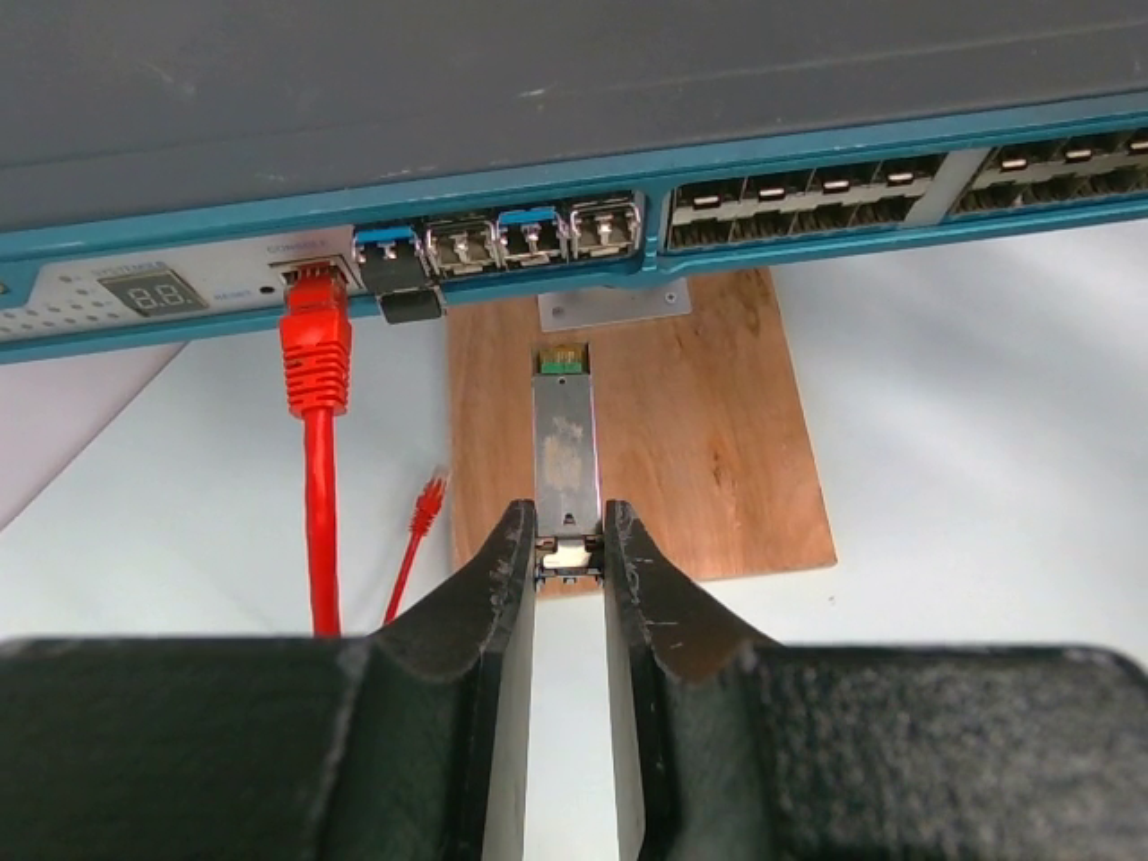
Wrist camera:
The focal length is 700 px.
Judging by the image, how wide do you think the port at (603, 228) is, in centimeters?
About 1.4 centimetres.

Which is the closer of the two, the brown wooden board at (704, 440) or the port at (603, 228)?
The port.

